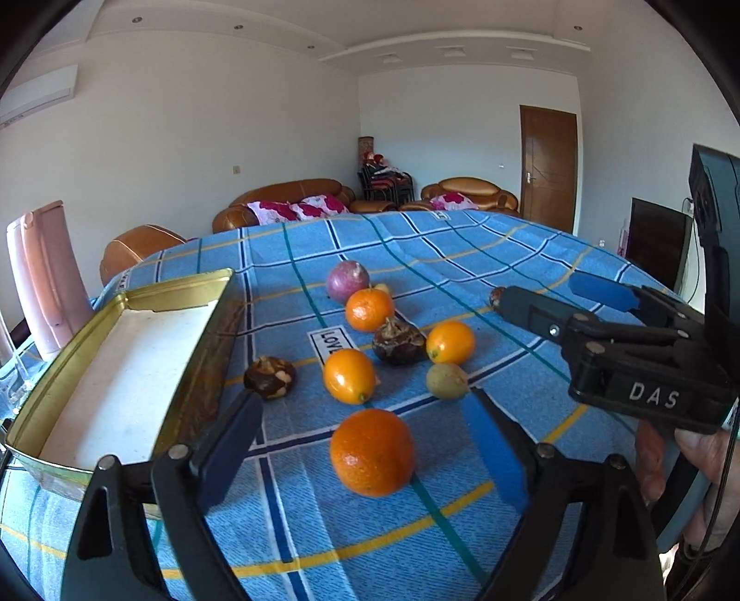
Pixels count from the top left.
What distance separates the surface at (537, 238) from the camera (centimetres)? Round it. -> 43 cm
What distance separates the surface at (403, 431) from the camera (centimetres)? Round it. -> 13 cm
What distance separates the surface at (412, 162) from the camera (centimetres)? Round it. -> 386 cm
